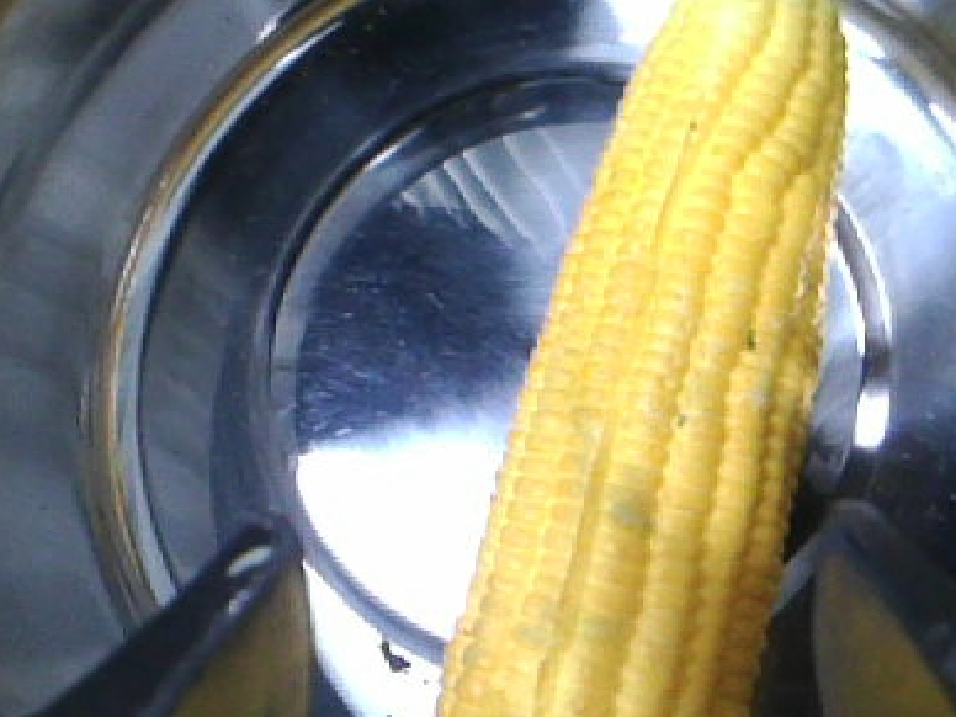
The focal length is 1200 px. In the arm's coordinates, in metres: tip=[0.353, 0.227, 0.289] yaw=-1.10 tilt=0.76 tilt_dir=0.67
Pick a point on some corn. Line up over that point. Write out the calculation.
Corn: pixel (607, 649)
Going straight down, the gripper lands at: (646, 647)
Gap right in the image ≈ -0.006 m
Gap up in the image ≈ 0.000 m
Image right, in the arm's axes = (cos(yaw), sin(yaw)) = (cos(-1.10), sin(-1.10)) = (0.454, -0.891)
Image up, in the arm's axes = (-sin(yaw), cos(yaw)) = (0.891, 0.454)
Move = gap right × image right + gap up × image up = -0.006 × (0.454, -0.891) + 0.000 × (0.891, 0.454) = (-0.003, 0.005) m
New position = tip + move = (0.353, 0.227) + (-0.003, 0.005) = (0.350, 0.232) m
Distance to move = √((-0.003)² + 0.005²) = 0.006 m
Lined up before the move (within 0.02 m)? 0.006 < 0.02, so yes
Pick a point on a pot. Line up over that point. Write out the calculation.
Pot: pixel (186, 109)
Going straight down, the gripper lands at: (646, 647)
Gap right in the image ≈ -0.092 m
Gap up in the image ≈ 0.112 m
Image right, in the arm's axes = (cos(yaw), sin(yaw)) = (cos(-1.10), sin(-1.10)) = (0.454, -0.891)
Image up, in the arm's axes = (-sin(yaw), cos(yaw)) = (0.891, 0.454)
Move = gap right × image right + gap up × image up = -0.092 × (0.454, -0.891) + 0.112 × (0.891, 0.454) = (0.058, 0.133) m
New position = tip + move = (0.353, 0.227) + (0.058, 0.133) = (0.411, 0.360) m
Distance to move = √(0.058² + 0.133²) = 0.145 m
Lined up before the move (within 0.02 m)? 0.145 ≥ 0.02, so no
